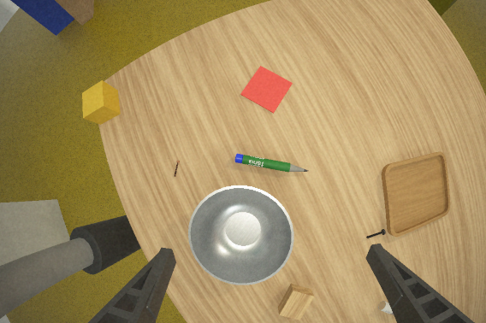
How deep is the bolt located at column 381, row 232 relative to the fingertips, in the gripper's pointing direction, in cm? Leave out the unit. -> 15
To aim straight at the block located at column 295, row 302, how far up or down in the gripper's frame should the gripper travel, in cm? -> down by 20
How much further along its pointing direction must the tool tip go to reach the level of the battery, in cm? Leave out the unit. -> 8
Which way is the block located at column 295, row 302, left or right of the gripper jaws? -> right
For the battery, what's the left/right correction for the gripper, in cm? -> right by 21
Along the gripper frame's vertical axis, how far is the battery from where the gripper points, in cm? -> down by 25
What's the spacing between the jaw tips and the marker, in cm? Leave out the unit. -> 19
